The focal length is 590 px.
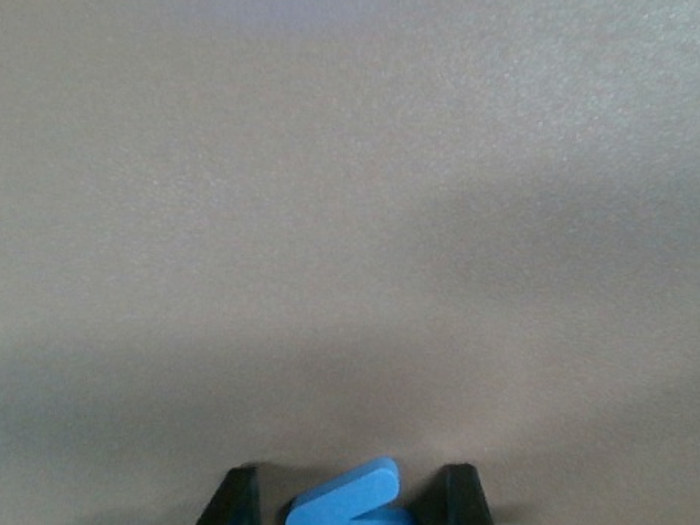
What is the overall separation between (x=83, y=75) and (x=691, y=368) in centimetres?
17.2

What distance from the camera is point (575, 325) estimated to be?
0.480ft

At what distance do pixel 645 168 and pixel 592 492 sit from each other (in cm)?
8.4

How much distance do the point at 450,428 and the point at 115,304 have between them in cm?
9.4

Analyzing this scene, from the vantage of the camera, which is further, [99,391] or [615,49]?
[99,391]

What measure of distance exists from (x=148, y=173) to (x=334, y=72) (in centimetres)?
5.4

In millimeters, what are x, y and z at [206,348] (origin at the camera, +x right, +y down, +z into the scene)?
(-37, 23, 157)

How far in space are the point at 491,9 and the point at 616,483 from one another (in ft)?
0.41

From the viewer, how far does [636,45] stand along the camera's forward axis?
14.0 cm

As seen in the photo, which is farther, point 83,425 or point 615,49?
point 83,425

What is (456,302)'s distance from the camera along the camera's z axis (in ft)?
0.49

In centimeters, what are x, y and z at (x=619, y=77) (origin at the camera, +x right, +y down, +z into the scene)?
(6.6, -4.5, 14.1)

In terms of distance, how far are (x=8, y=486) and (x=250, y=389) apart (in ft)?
0.24

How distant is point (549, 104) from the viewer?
0.14 metres

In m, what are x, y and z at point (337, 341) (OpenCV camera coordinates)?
(-0.003, 0.020, 0.153)

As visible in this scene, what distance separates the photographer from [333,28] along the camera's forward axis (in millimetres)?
148

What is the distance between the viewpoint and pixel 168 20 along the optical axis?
0.15 meters

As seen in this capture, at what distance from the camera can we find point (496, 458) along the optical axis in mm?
151

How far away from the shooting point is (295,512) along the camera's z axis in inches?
5.99

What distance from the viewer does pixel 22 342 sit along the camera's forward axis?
0.16m
